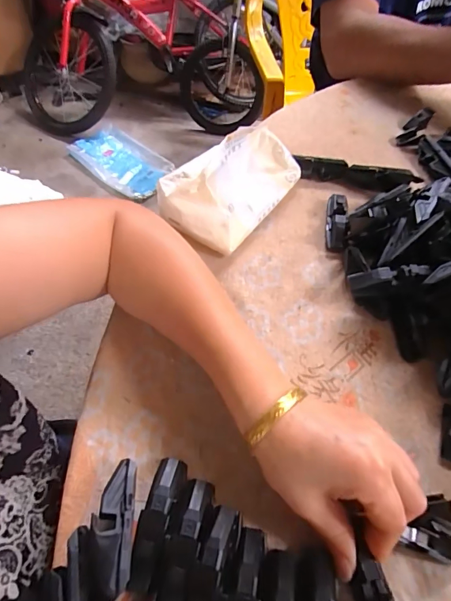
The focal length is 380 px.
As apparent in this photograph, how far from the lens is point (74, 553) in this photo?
0.242m

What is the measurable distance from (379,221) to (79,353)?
100.2 cm

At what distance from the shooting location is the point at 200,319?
0.275 meters

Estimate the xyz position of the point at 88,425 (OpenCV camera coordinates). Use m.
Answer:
(-0.104, 0.095, 0.301)

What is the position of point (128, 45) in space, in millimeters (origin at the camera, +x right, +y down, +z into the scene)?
(-433, -1138, 1669)

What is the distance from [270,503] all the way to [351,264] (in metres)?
0.213

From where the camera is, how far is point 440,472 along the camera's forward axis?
0.909ft

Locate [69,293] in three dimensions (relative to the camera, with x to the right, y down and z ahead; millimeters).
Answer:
(-115, -6, 287)

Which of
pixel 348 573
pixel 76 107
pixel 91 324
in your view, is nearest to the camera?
pixel 348 573

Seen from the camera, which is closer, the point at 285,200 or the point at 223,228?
the point at 223,228

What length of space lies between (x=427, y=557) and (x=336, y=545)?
0.215 feet

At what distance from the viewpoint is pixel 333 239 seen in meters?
0.375

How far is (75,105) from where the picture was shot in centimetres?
172.3

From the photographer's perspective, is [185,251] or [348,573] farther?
[185,251]

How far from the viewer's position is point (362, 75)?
0.571 m

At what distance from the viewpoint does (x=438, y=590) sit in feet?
0.792

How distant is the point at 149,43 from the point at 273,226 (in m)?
1.637

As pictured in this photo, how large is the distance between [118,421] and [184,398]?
0.052 m

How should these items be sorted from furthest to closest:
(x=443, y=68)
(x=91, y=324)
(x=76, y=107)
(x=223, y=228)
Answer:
(x=76, y=107), (x=91, y=324), (x=443, y=68), (x=223, y=228)

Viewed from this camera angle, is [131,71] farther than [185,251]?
Yes

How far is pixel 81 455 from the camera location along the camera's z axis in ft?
0.951

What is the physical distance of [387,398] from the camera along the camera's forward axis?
307 mm

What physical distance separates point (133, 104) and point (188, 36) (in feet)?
1.355
